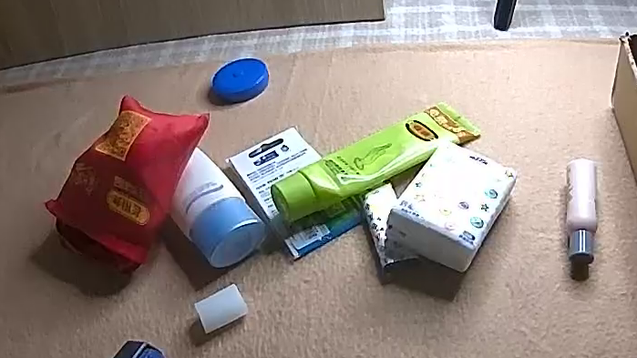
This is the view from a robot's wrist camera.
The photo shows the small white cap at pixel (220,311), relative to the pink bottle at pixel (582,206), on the left.
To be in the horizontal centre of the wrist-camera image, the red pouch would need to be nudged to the right.
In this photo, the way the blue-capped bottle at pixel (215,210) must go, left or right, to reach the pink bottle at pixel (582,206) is right.
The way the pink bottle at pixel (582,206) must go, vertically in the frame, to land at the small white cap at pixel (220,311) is down.
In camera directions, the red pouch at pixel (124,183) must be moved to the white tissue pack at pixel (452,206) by 21 centimetres right, 1 centimetre down and 1 centimetre back.
